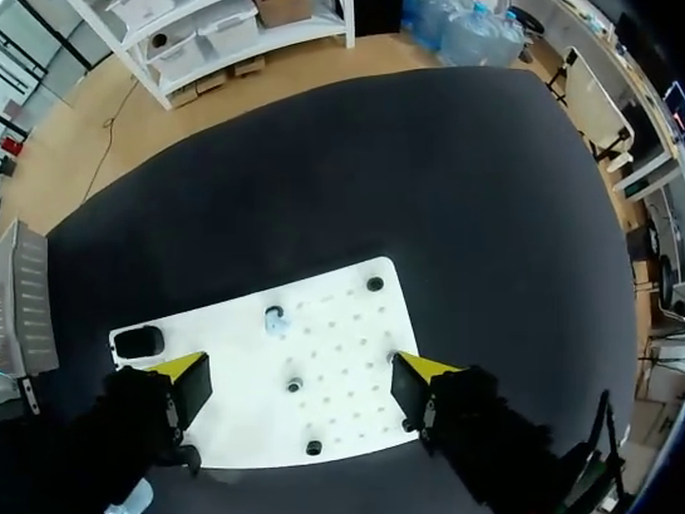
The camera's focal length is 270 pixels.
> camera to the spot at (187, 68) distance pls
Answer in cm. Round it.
97 cm
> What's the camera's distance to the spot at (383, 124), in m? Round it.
0.24 m
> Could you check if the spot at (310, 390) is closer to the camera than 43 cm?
Yes
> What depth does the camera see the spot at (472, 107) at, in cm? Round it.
25 cm
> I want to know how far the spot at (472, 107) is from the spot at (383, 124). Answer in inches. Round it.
5 in
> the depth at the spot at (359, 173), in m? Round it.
0.23 m
